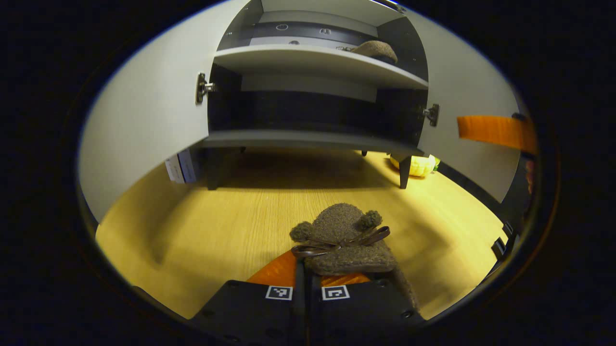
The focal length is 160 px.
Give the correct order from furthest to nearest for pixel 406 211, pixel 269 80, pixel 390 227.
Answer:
pixel 269 80 → pixel 406 211 → pixel 390 227

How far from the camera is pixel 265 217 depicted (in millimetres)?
241

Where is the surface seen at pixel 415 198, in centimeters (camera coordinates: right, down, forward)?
(28.3, 6.8, 32.9)

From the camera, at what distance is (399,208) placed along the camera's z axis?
0.952 feet

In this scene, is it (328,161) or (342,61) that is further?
(328,161)

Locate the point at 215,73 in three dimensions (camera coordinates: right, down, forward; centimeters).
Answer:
(-18.3, -23.3, 20.0)

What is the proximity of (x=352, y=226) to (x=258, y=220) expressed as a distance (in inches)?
6.27

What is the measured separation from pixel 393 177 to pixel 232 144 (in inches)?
17.53

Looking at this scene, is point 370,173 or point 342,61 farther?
point 370,173

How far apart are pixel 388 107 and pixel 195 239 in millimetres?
616

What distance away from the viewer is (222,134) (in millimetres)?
253

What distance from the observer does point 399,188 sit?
14.56 inches

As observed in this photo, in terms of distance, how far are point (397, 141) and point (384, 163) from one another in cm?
19.9

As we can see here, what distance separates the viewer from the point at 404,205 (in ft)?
0.980

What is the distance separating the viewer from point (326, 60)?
0.230 metres

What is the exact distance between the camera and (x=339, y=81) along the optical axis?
431 mm

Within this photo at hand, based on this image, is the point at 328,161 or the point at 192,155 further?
the point at 328,161

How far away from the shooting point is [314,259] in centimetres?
9.6

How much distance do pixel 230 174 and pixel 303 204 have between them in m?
0.210

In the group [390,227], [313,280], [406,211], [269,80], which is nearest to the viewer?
[313,280]

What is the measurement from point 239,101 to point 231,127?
19.7 centimetres

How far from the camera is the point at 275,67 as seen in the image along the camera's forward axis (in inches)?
11.83

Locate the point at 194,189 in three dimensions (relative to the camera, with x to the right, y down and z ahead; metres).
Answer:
(-0.254, 0.035, 0.279)
